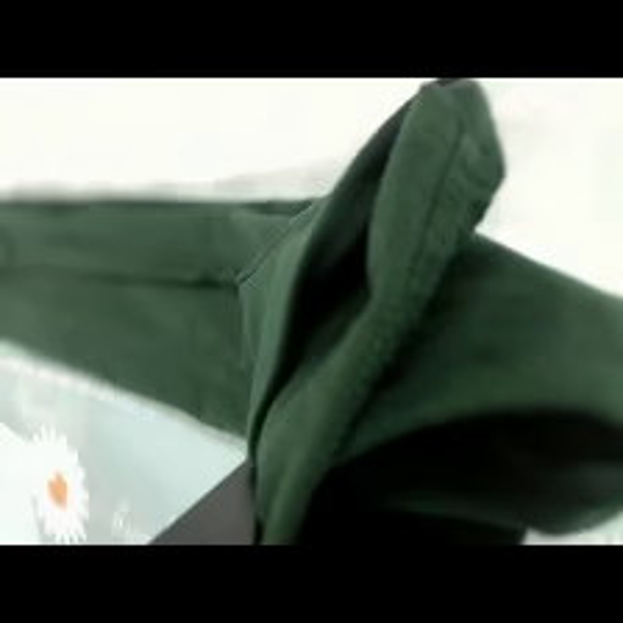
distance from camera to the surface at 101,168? approx. 50.8 cm
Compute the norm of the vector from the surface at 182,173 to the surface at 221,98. approx. 6.1 cm
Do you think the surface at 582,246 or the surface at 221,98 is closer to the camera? the surface at 582,246
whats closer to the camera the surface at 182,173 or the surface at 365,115 the surface at 365,115
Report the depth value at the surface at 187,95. approx. 42.9 cm
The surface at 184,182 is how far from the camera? approx. 44.3 cm
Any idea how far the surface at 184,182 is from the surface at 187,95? approx. 5.6 cm
